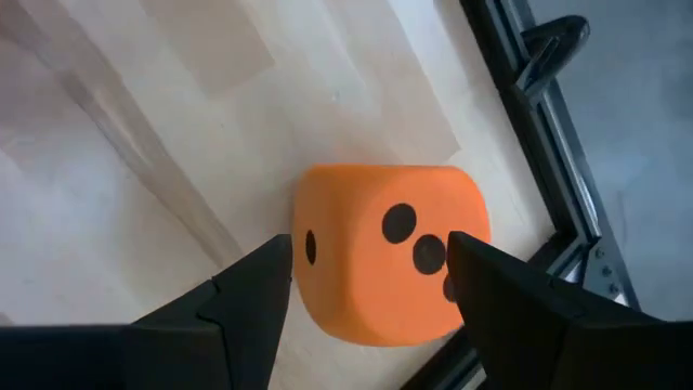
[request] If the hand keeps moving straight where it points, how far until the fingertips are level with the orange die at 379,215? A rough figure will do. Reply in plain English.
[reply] The orange die at 379,215 is 4 centimeters ahead.
